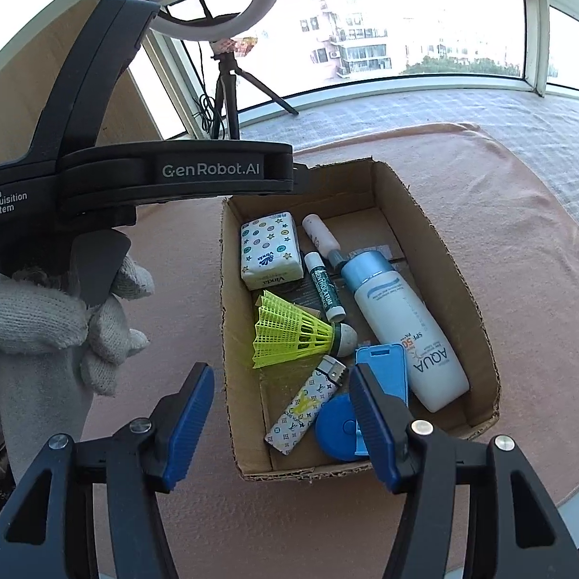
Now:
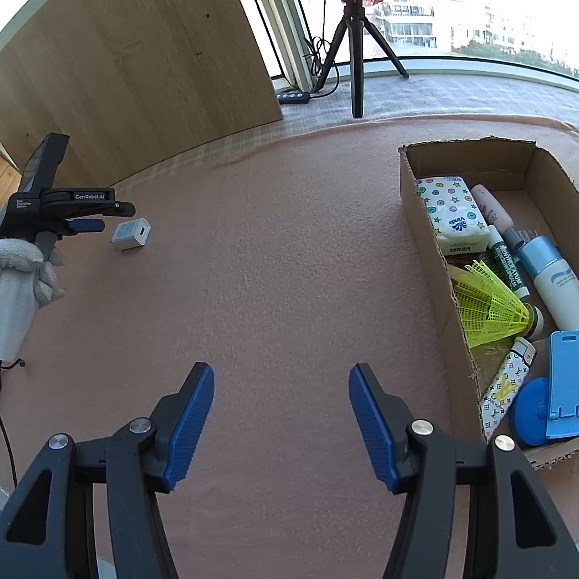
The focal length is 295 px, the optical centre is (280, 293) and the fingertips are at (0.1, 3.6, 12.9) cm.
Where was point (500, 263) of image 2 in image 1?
[315, 287]
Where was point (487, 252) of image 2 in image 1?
[306, 278]
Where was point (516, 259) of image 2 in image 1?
[338, 280]
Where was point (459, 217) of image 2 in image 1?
[269, 252]
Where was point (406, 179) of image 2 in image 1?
[225, 228]
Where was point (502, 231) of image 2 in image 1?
[326, 255]
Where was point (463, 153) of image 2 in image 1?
[287, 189]
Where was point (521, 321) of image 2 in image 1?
[317, 341]
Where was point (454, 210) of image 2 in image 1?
[266, 246]
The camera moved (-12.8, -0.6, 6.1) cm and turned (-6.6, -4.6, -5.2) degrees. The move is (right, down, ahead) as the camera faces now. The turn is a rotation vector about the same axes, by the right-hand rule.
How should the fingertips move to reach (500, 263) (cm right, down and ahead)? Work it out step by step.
Match in image 1: (315, 287)
Lens distortion: too large to triangulate
Estimated depth ≈ 19.3 cm
Right of the camera ≈ 18.2 cm
Down from the camera ≈ -2.5 cm
Offset = (right, down, depth) - fingertips = (18.2, -2.5, 19.3) - (0.1, 3.6, 12.9) = (18.1, -6.1, 6.4) cm
If I closed now, would that point be between the fingertips? no
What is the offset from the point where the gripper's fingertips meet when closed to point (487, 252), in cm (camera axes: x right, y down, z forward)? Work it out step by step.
Match in image 1: (306, 278)
Lens distortion: too large to triangulate
Estimated depth ≈ 21.1 cm
Right of the camera ≈ 18.2 cm
Down from the camera ≈ -3.6 cm
Offset = (right, down, depth) - fingertips = (18.2, -3.6, 21.1) - (0.1, 3.6, 12.9) = (18.1, -7.2, 8.2) cm
If I closed now, would that point be between the fingertips? no
